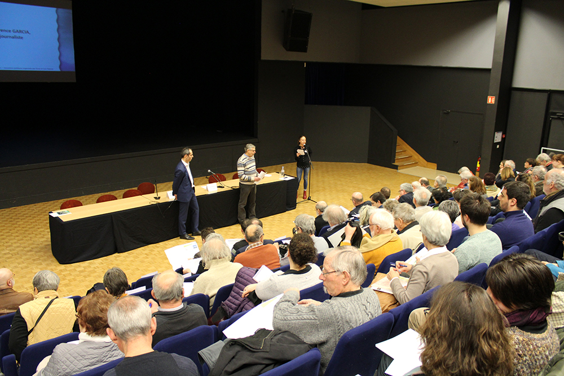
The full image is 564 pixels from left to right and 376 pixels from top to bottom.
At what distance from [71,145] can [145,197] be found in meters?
4.22

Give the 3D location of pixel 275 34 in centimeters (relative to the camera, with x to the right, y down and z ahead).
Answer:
(-18, -416, 1184)

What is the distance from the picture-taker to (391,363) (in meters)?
2.17

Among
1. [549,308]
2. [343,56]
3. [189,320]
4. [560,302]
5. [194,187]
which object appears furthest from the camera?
[343,56]

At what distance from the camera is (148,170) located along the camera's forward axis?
1057cm

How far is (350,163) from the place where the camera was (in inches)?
558

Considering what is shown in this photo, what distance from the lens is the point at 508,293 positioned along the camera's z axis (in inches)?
71.1

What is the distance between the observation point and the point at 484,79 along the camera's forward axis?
11.8 m

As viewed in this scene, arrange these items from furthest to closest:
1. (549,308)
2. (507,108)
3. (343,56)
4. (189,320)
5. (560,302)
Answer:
1. (343,56)
2. (507,108)
3. (189,320)
4. (560,302)
5. (549,308)

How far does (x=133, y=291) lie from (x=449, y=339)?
3320 mm

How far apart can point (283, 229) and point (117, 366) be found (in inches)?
248

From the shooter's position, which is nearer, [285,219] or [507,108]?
[285,219]

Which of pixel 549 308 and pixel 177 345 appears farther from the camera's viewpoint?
pixel 177 345

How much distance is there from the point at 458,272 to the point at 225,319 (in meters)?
1.68

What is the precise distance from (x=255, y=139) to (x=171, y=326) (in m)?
10.0

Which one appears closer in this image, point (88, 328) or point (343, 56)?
point (88, 328)

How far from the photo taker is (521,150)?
11.3 m

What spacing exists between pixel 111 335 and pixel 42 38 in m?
9.24

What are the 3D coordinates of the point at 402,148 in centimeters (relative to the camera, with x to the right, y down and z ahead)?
(396, -129, 1428)

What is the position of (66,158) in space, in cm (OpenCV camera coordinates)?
(-465, -63, 941)

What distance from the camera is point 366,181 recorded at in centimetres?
1174

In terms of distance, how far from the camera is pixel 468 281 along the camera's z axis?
305cm

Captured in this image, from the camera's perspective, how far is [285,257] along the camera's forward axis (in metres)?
4.82
